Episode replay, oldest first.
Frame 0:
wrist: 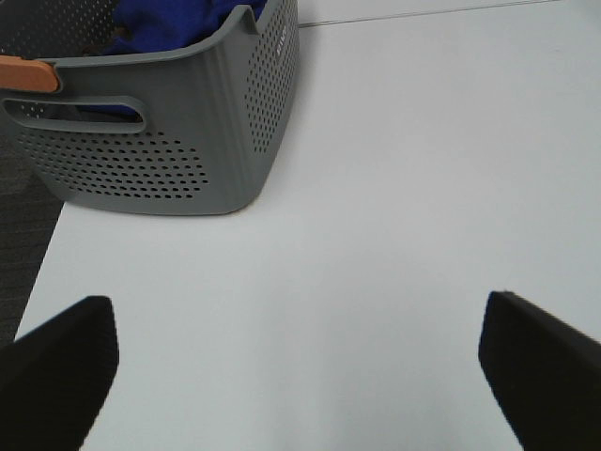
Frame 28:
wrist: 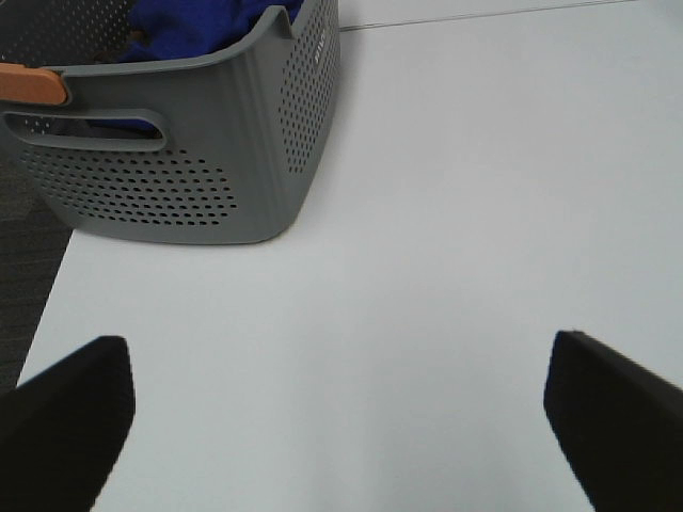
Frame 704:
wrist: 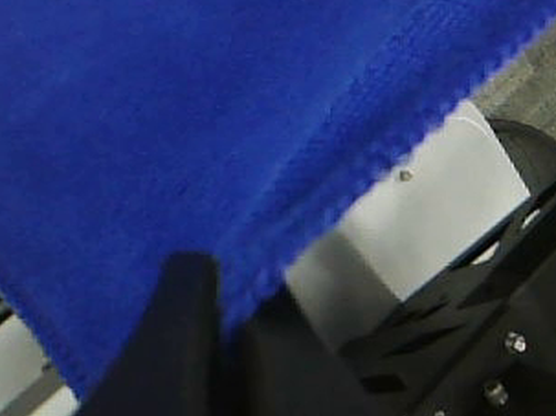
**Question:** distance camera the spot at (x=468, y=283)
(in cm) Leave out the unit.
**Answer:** 50.6

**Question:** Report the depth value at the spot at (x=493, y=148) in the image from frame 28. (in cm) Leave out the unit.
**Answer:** 52.3

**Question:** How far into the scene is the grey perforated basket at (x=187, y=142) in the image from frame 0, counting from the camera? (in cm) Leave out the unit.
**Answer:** 38.2

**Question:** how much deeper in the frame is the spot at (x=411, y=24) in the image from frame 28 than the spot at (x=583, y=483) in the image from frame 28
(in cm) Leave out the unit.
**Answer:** 58.2

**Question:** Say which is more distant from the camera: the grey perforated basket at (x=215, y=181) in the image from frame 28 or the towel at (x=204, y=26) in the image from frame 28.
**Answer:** towel

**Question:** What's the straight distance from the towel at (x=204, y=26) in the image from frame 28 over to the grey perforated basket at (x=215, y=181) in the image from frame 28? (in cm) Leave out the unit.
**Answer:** 20.3

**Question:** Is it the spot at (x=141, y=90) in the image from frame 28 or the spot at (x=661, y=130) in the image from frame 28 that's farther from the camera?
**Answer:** spot at (x=661, y=130) in the image from frame 28

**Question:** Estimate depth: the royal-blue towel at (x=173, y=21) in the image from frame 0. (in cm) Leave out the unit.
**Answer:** 51.3

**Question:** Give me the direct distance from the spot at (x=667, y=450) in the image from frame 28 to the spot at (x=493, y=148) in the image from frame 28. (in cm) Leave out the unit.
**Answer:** 46.7

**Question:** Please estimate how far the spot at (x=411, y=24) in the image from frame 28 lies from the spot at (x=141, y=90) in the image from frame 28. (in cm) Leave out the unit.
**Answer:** 45.8

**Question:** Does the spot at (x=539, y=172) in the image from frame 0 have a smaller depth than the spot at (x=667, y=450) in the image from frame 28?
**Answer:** No

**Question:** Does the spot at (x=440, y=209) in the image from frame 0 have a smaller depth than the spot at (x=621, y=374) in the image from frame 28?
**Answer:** No

